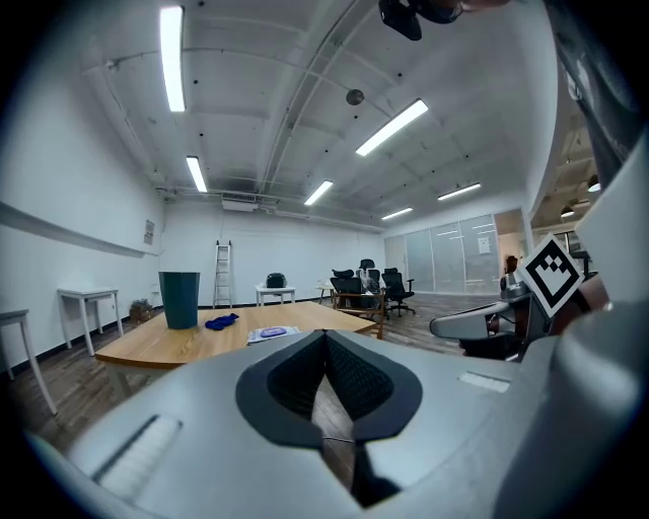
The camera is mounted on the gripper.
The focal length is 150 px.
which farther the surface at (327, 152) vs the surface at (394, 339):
the surface at (327, 152)
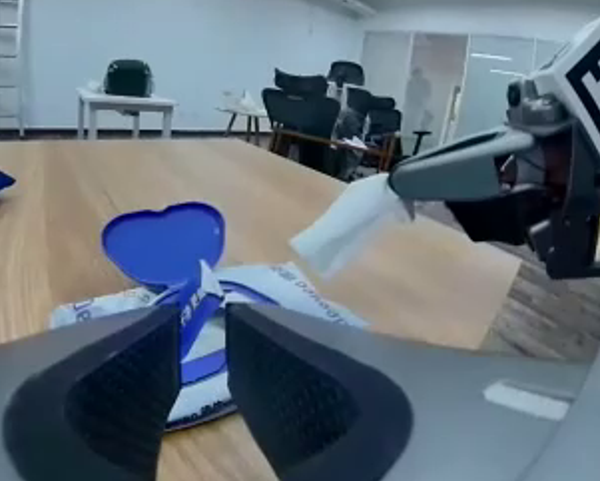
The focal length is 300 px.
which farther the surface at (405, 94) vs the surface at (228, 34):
the surface at (405, 94)
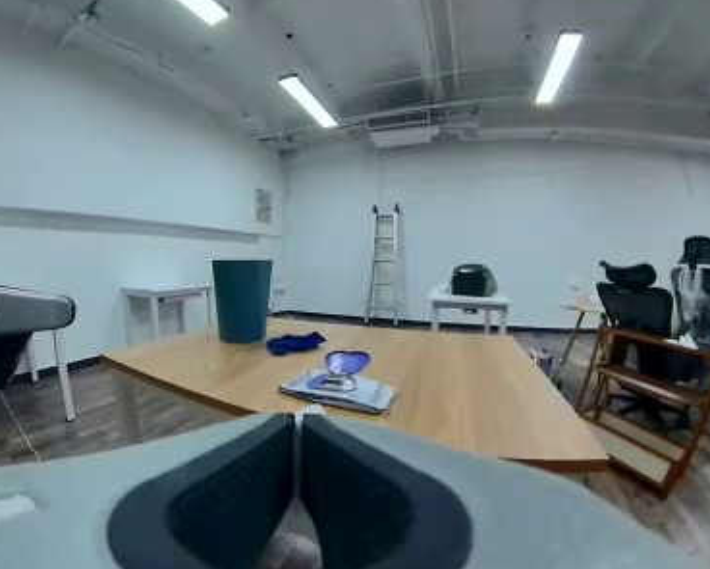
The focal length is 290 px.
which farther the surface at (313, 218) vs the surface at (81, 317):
the surface at (313, 218)
